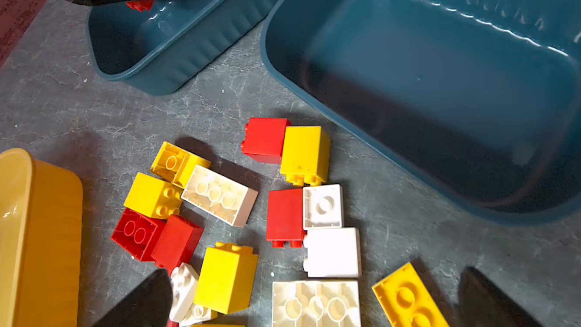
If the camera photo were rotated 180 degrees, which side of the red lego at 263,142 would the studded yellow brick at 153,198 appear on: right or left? right
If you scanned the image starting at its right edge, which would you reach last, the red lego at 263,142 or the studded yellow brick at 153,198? the studded yellow brick
